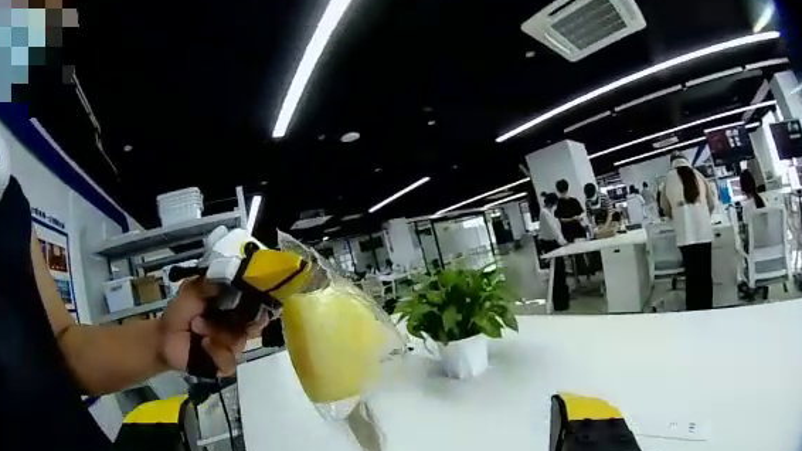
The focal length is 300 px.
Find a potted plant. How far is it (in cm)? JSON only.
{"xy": [458, 307], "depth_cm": 76.9}
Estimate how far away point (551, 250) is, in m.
3.505
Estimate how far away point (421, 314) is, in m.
0.811
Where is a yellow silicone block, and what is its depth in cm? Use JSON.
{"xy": [335, 338], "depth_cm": 16.3}
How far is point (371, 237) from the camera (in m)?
5.880
